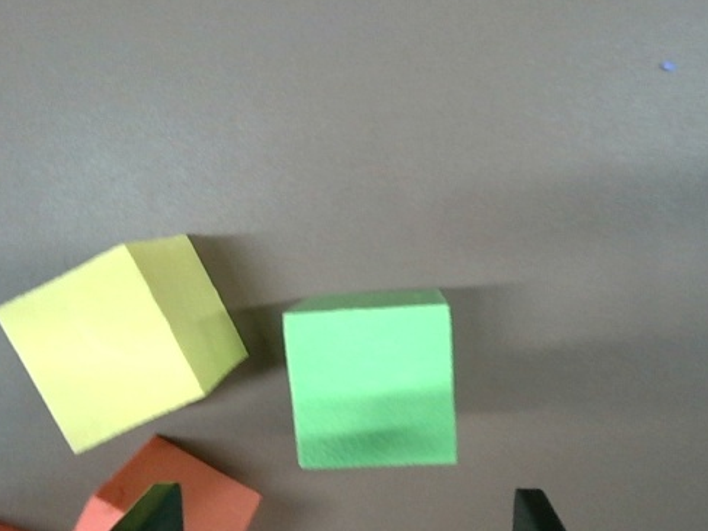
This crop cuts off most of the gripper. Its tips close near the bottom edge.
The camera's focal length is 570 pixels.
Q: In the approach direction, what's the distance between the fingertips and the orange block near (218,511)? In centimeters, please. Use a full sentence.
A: Along the gripper's pointing direction, the orange block near (218,511) lies ahead of the fingertips by 9.2 centimetres.
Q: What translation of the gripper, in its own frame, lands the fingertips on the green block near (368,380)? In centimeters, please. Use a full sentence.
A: The end effector reaches the green block near (368,380) with its fingertips after moving 0.5 centimetres right, 3.0 centimetres up and 4.7 centimetres forward.
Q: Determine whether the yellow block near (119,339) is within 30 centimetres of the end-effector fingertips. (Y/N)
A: Y
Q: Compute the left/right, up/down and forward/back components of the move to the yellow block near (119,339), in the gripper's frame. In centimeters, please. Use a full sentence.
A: It's 8.9 centimetres left, 4.5 centimetres up and 5.1 centimetres forward in the gripper's frame.
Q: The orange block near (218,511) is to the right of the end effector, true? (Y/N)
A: N
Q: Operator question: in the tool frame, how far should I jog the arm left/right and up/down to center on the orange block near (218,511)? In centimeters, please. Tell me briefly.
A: The gripper should go 6.6 centimetres left and 4.2 centimetres down.
